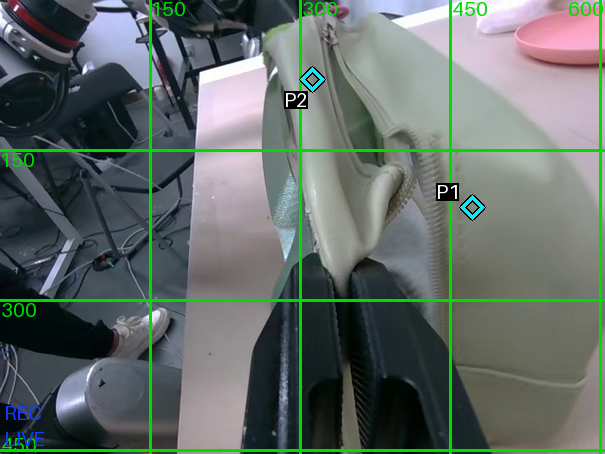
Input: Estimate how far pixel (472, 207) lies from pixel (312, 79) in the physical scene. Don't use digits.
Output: Seventy-four millimetres
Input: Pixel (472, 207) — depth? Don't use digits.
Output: Eighty-seven millimetres
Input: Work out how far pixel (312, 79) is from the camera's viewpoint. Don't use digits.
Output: One hundred thirty-one millimetres
